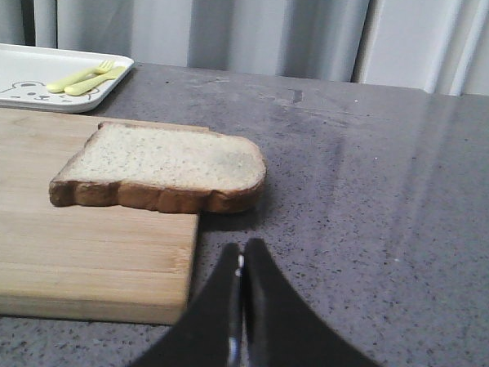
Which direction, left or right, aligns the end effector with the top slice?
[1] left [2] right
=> 1
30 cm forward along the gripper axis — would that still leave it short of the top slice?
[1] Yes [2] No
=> 2
